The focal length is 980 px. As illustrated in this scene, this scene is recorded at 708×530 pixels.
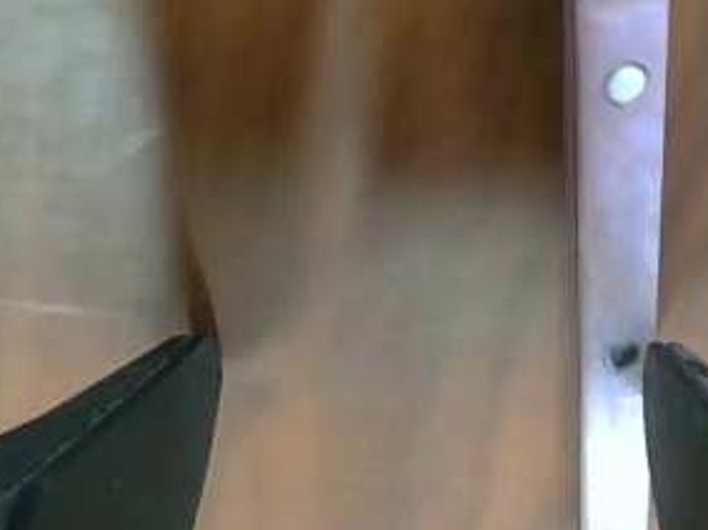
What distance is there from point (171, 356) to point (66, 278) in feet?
0.080

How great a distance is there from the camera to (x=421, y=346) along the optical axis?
0.158 m

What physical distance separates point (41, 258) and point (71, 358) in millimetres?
19

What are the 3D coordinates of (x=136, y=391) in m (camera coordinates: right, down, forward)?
(-0.026, 0.015, 0.123)

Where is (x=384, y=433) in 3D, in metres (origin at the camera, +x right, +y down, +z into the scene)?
(0.006, 0.029, 0.170)

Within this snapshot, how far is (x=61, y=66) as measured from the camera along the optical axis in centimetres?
13.1

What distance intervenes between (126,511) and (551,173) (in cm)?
7.1

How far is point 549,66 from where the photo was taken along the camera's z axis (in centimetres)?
12.8

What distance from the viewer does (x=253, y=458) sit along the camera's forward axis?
0.571ft

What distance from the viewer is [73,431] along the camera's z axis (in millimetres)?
110

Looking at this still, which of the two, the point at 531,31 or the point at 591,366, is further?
the point at 591,366

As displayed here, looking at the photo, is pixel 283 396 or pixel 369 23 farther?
pixel 283 396

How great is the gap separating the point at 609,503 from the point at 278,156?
88mm

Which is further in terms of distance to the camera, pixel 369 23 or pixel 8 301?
pixel 8 301

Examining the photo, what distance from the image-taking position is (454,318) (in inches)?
6.08

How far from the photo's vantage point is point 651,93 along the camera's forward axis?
125 mm

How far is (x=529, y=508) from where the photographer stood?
18.0cm

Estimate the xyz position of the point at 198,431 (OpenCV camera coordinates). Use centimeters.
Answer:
(-2.2, 2.4, 14.5)

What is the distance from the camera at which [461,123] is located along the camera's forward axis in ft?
0.439

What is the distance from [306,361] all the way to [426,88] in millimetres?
52
